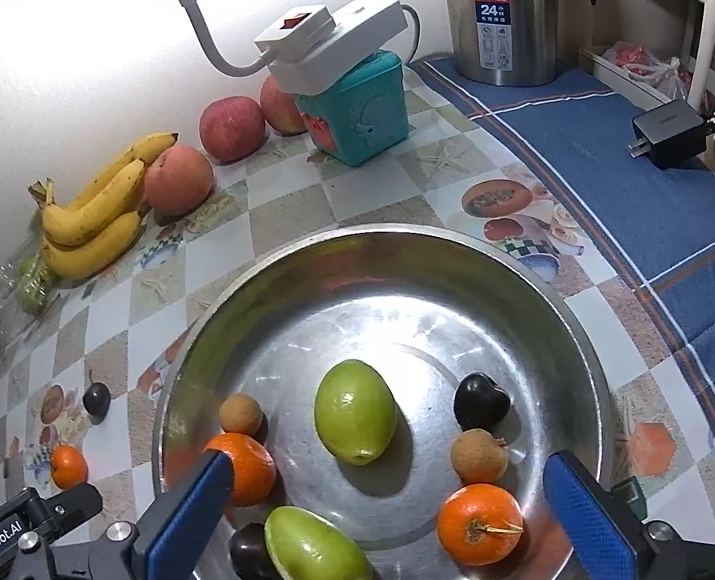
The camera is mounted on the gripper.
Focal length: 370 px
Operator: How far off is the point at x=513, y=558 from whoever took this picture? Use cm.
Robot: 12.3 cm
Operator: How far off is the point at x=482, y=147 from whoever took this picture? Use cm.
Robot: 28.8 cm
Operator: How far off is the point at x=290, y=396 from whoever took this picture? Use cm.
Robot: 20.5 cm
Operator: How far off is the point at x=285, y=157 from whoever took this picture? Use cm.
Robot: 35.2 cm
